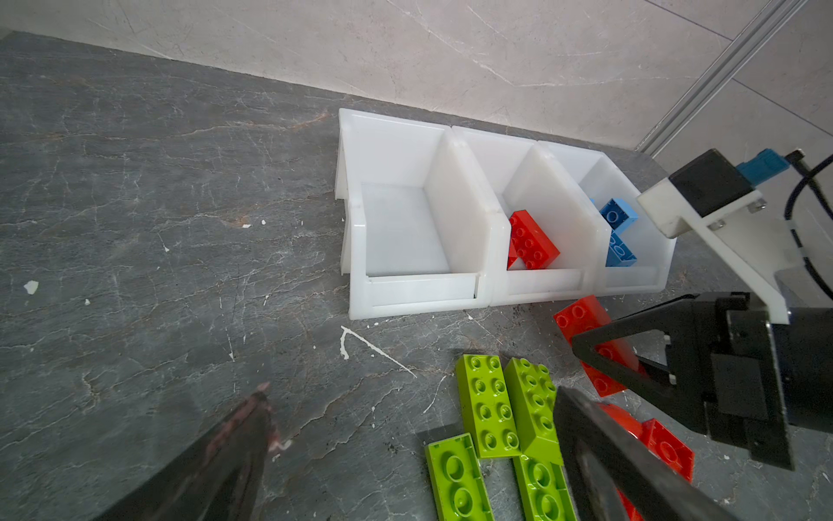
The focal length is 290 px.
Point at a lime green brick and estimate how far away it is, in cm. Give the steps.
Location: (481, 384)
Endpoints: (461, 412), (509, 400)
Size in pixels = √((509 - 461)² + (412 - 400)²) = 49 px
Real size ≈ 3.6 cm
Distance from the camera = focal length · real size / size in pixels = 290 · 3.6 / 49 = 21.3 cm
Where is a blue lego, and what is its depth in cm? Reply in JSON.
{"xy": [620, 215], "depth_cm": 35.4}
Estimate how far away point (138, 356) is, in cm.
18.5
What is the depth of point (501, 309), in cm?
28.9
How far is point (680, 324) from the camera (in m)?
0.166
